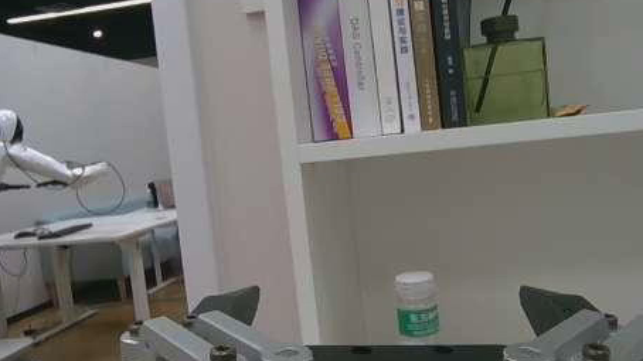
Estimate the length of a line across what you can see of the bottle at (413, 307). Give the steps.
Real size ≈ 3.9 cm
Edge pixels: (396, 309), (436, 306)
Apparent size = √((436 - 396)² + (309 - 306)²) = 40 px
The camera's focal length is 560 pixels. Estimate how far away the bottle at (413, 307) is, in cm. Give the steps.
Distance = focal length · real size / apparent size = 560 · 3.9 / 40 = 54.6 cm
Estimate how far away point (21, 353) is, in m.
2.55
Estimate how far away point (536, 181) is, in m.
0.73
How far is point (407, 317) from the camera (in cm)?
54.4
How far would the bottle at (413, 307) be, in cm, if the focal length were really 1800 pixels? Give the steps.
Distance = focal length · real size / apparent size = 1800 · 3.9 / 40 = 175.5 cm
